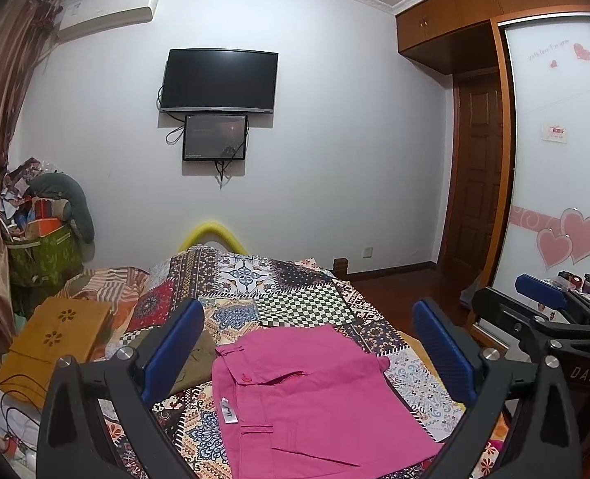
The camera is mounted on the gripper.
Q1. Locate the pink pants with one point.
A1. <307, 407>

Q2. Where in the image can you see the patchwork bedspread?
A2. <303, 305>

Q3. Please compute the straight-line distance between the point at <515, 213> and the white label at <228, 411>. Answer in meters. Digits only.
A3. 1.49

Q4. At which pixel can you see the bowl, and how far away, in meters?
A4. Not in frame

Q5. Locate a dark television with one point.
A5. <219, 80>

